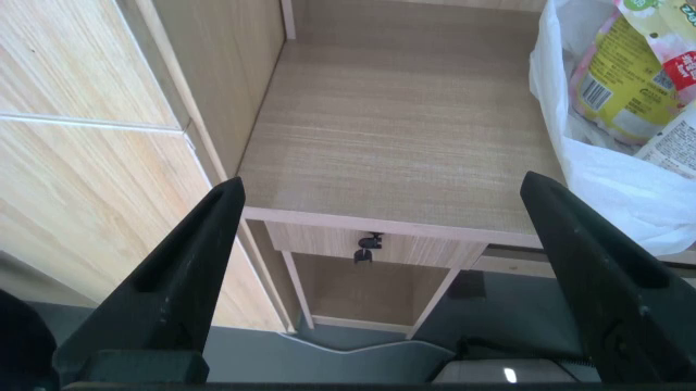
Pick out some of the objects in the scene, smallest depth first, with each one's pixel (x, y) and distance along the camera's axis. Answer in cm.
1. wooden cabinet: [119, 117], 30.6 cm
2. white plastic bag: [651, 204], 34.6 cm
3. black drawer lock: [365, 244], 44.1 cm
4. yellow snack package: [620, 85], 44.5 cm

